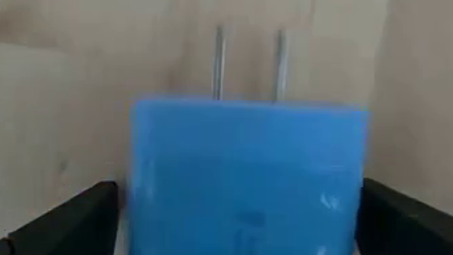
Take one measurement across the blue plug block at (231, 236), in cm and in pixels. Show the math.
Physical span ≈ 4.8 cm
Endpoints: (128, 232), (354, 242)
Span in pixels = sqrt((354 - 128)^2 + (242 - 232)^2) = 226 px
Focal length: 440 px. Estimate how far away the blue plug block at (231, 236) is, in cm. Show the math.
Distance = focal length * physical span / span in pixels = 440 * 4.8 / 226 = 9.3 cm
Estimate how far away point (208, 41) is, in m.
0.11
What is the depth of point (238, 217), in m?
0.09
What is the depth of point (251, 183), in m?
0.09
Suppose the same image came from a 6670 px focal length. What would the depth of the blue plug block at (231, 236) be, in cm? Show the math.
Distance = focal length * physical span / span in pixels = 6670 * 4.8 / 226 = 141.7 cm
